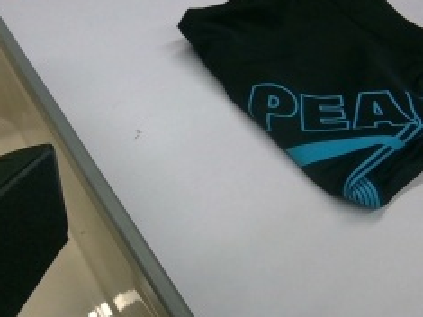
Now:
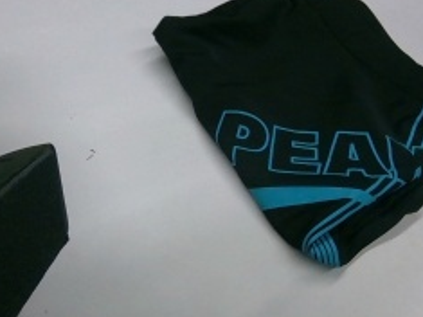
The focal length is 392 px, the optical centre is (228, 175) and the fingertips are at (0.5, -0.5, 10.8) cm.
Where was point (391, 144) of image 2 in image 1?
[411, 98]
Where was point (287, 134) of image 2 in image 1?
[313, 100]
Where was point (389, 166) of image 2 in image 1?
[413, 116]
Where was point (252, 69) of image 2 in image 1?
[273, 48]
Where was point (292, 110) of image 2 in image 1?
[315, 79]
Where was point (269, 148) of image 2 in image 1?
[299, 113]
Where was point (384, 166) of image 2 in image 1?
[407, 116]
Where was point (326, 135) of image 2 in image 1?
[350, 97]
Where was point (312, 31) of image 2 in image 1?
[323, 11]
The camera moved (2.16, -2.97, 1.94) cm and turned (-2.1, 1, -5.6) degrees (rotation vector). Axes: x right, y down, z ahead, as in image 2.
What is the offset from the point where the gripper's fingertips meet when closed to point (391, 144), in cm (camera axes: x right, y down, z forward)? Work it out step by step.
In image 1: (411, 98)
Lens distortion: small
Without the rotation = (411, 98) rotated by (2.1, -1, 5.6) degrees = (411, 102)
Parallax in y = 102 - 144 = -42 px
Pixels from centre = 102 - 175 = -73 px
Depth = (focal length × move down - pixels from centre × move ahead) / parallax = (392 × (-2.97) - (-73) × 1.94) / (-42) = (-1164.24 - (-141.62)) / (-42) = -1022.62 / (-42) = 24.3 cm
Right of the camera = (x - centre x) × depth / focal length = (391 - 228) × 24.3 / 392 = 10.1 cm
Down from the camera = (y - centre y) × depth / focal length = (144 - 175) × 24.3 / 392 = -1.9 cm
From the fingertips = (right, down, depth) - fingertips = (10.1, -1.9, 24.3) - (0.5, -0.5, 10.8) = (9.6, -1.4, 13.5) cm
Between the fingers? no
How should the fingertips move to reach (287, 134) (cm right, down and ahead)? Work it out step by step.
In image 1: (313, 100)
Lens distortion: small
Without the rotation = (313, 100) rotated by (2.1, -1, 5.6) degrees = (314, 94)
Parallax in y = 94 - 134 = -40 px
Pixels from centre = 94 - 175 = -81 px
Depth = (focal length × move down - pixels from centre × move ahead) / parallax = (392 × (-2.97) - (-81) × 1.94) / (-40) = (-1164.24 - (-157.14)) / (-40) = -1007.1 / (-40) = 25.2 cm
Right of the camera = (x - centre x) × depth / focal length = (287 - 228) × 25.2 / 392 = 3.8 cm
Down from the camera = (y - centre y) × depth / focal length = (134 - 175) × 25.2 / 392 = -2.6 cm
From the fingertips = (right, down, depth) - fingertips = (3.8, -2.6, 25.2) - (0.5, -0.5, 10.8) = (3.3, -2.1, 14.4) cm
Between the fingers? no
